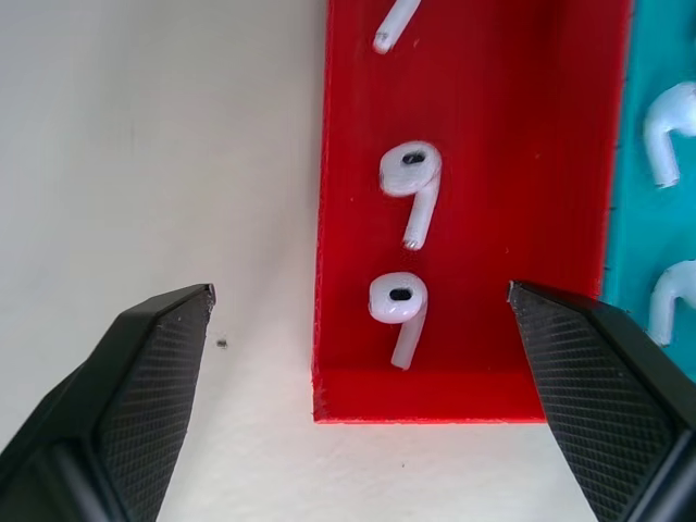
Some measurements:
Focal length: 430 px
1. What's the camera's distance to the earbuds at column 398, row 309? Use meters.
0.134 m.
2. Say the depth of the point at column 376, row 151. Use meters.
0.151 m.
3. From the camera, how far is the point at column 138, row 497? Use meters.
0.066 m.
4. What's the depth of the point at column 381, row 89 in this frame? Use meters.
0.151 m.
5. So how far away from us is the point at column 313, row 109 in this picture? Use meters.
0.155 m.
6. Work out whether the point at column 641, row 505 or the point at column 140, row 136 is the more distant one.
The point at column 140, row 136.
7. Determine the distance from the point at column 381, row 89 to the earbuds at column 398, row 309. Use meters.
0.078 m.
8. How far away does the point at column 547, row 294 sit from the point where this was shot? Use meters.
0.088 m.
